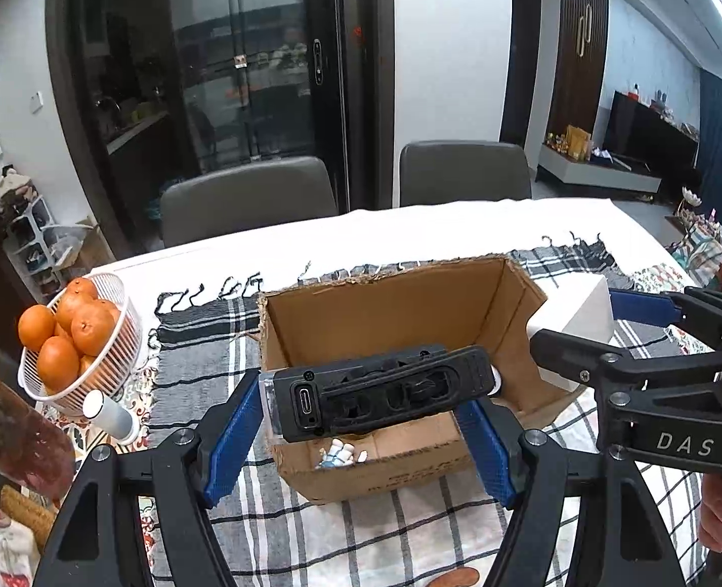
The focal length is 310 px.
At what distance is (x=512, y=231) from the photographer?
1.864 ft

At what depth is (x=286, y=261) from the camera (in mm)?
509

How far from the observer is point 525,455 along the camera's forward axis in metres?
0.064

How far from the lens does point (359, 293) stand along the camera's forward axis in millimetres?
262

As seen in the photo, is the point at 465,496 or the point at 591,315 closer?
the point at 591,315

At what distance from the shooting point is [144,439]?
281 millimetres

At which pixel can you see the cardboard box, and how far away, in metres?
(393, 301), 0.278 metres

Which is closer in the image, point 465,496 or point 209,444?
point 209,444

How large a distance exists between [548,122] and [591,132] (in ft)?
2.095

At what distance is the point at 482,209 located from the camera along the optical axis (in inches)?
24.65

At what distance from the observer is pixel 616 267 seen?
1.581 ft

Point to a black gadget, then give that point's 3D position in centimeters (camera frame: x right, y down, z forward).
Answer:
(383, 390), at (0.6, 2.6, 8.0)

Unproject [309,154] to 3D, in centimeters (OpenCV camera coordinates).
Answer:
(-24.9, -68.2, 140.2)

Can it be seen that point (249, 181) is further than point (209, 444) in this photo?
Yes

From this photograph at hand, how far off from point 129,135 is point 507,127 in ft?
10.904

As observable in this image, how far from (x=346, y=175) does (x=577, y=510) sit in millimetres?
1588

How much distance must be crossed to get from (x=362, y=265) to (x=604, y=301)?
0.387 meters

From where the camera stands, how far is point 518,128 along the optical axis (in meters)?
2.489

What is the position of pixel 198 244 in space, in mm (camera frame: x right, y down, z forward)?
(-327, -99, 561)
